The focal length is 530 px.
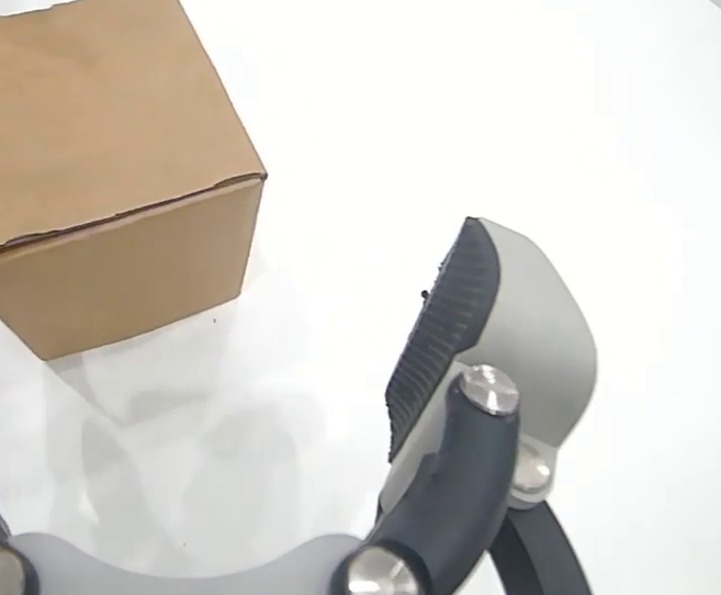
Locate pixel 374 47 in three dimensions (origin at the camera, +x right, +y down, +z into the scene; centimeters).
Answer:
(1.0, -12.7, 27.3)

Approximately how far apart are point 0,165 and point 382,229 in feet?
0.517

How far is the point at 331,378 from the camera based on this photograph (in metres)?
0.210

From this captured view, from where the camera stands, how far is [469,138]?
0.266 metres

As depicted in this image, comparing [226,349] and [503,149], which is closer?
[226,349]

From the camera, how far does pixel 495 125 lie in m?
0.273

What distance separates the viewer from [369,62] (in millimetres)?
269

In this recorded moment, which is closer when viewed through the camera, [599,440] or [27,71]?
[27,71]

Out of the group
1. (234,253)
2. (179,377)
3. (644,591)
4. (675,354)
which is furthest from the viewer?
(675,354)

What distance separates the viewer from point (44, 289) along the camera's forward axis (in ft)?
0.429

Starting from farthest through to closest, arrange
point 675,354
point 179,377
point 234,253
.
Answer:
point 675,354
point 179,377
point 234,253

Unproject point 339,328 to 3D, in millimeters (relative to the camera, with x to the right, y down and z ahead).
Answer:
(-9, 14, 217)

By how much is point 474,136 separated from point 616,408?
0.412 feet

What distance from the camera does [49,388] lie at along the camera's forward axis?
17.8cm

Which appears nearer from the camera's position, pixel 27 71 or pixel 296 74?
pixel 27 71

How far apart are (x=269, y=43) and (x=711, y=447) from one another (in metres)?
0.251

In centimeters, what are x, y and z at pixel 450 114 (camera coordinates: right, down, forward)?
(4.4, -8.6, 26.9)

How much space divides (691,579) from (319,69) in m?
0.244

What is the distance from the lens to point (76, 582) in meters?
0.062

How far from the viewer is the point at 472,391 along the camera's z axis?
0.084 metres

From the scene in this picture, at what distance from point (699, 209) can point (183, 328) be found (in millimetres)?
244

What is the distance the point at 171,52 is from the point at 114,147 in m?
0.037

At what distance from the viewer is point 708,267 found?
27.3 centimetres
